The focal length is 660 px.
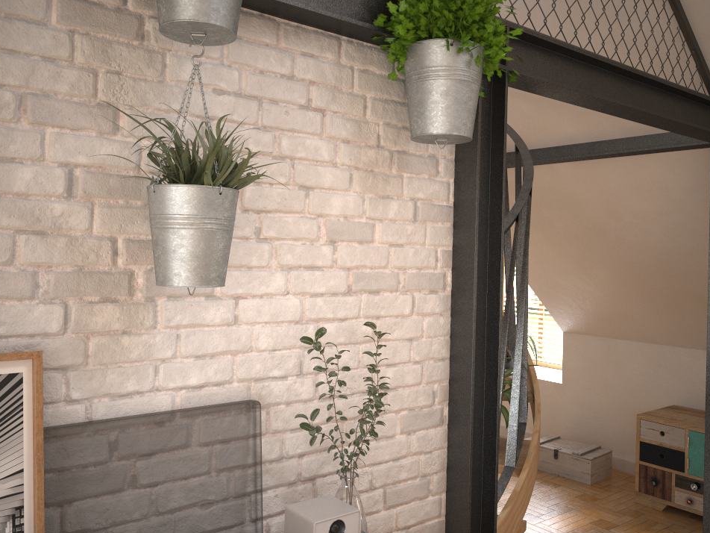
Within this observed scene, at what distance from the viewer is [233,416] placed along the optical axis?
1638 mm

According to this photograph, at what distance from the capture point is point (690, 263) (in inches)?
169

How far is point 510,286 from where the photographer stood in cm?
265

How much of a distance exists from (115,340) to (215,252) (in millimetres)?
337

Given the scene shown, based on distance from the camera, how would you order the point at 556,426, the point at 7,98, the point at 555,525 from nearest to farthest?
the point at 7,98, the point at 555,525, the point at 556,426

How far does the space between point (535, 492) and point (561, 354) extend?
1.97m

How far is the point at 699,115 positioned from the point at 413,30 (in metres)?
2.00

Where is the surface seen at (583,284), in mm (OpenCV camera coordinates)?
(1789, 136, 5166)

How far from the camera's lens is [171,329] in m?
1.54

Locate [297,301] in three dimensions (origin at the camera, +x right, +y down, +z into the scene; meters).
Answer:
(-0.15, 0.09, 1.76)

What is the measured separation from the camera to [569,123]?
3.89 m

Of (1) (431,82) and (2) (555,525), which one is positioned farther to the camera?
(2) (555,525)

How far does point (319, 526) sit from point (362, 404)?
465 millimetres

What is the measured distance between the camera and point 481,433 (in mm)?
2170

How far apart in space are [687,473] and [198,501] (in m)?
4.04

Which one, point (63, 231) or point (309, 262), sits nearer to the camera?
point (63, 231)

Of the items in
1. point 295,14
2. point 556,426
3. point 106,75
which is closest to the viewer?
point 106,75

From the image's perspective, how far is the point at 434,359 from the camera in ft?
6.84

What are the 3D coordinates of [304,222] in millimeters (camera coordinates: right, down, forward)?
(-134, -119, 1761)

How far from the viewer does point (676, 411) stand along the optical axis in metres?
4.92

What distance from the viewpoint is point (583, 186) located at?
14.0ft

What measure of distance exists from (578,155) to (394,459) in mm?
2588

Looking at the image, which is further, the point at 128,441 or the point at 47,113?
the point at 128,441
